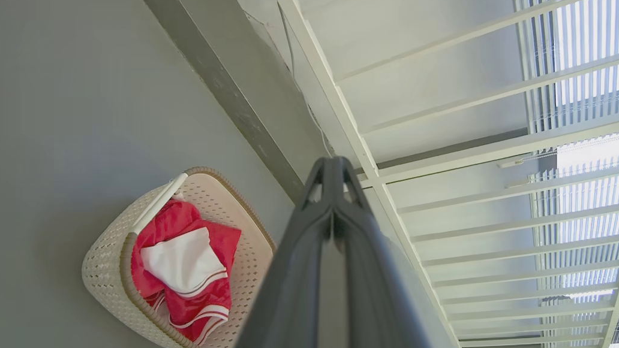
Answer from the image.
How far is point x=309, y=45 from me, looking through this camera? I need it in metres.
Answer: 0.749
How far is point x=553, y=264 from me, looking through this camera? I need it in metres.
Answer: 1.245
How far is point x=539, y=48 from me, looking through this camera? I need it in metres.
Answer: 0.746
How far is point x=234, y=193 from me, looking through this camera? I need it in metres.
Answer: 0.537
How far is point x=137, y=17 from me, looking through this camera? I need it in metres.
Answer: 0.592
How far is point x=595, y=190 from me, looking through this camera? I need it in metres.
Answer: 0.972
